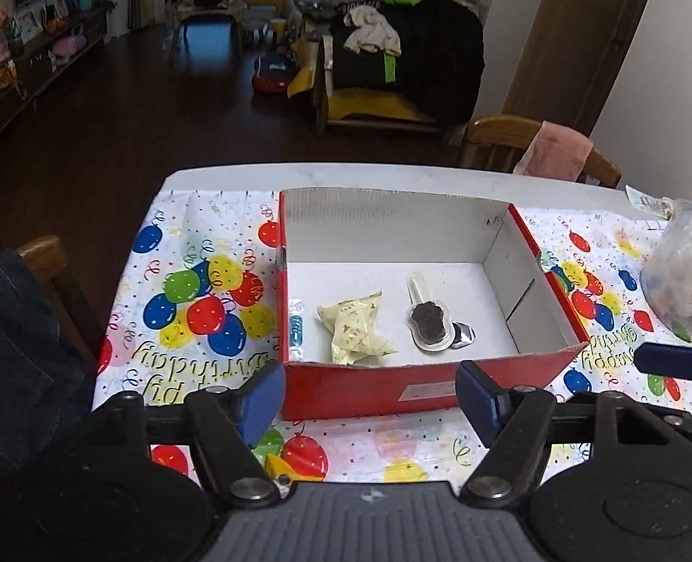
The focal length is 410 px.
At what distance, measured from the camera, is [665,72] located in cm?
83.9

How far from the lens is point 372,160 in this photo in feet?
6.69

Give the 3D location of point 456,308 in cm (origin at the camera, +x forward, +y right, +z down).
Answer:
(48.2, 13.4, 3.4)

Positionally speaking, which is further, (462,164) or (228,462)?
(462,164)

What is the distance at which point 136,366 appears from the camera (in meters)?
0.37

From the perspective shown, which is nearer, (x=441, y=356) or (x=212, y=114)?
(x=441, y=356)

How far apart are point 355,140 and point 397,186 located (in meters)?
1.64

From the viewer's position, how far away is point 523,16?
5.718ft

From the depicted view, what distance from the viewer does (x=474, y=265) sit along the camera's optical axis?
53.7 cm

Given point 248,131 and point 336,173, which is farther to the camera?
point 248,131

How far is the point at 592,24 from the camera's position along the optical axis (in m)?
1.81

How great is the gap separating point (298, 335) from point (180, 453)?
0.17 meters

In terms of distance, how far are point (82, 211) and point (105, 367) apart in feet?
5.15

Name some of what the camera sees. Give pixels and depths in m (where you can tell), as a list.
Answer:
- red cardboard box [430,391]: 0.338 m
- cream snack packet [357,331]: 0.388 m
- dark brown snack [430,325]: 0.441 m
- pink cloth [555,152]: 0.898 m
- small blue-wrapped candy [295,328]

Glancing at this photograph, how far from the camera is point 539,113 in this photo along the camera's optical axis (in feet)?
7.55

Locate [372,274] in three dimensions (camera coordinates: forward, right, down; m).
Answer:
(0.500, 0.032, -0.008)

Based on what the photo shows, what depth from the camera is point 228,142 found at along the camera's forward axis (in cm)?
201.2

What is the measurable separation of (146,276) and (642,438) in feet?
1.61
